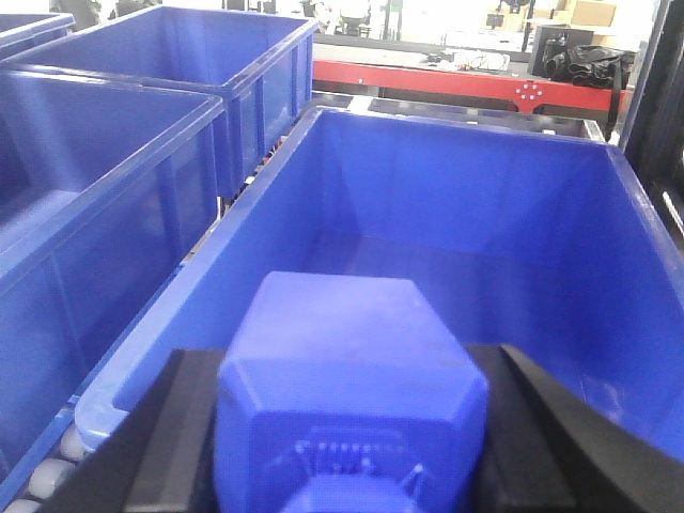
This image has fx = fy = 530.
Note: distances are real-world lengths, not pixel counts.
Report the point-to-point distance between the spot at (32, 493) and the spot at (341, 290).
They're about 439 millimetres apart.
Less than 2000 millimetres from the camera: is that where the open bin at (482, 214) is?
Yes
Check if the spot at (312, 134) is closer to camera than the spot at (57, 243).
No
